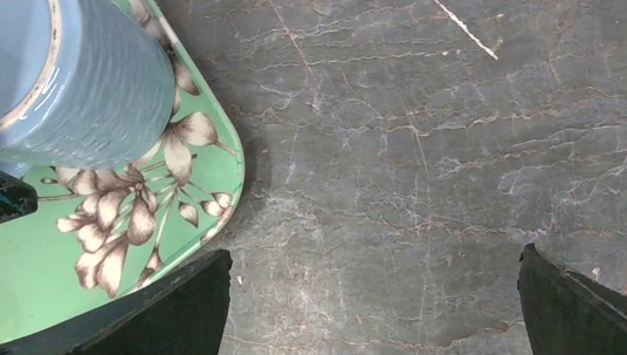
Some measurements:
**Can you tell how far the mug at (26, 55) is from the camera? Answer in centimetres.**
24.6

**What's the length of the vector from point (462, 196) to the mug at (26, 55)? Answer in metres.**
0.215

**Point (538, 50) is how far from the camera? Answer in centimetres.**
25.6

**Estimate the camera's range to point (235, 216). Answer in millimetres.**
298

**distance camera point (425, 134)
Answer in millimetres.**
269

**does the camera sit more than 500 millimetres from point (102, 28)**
No.

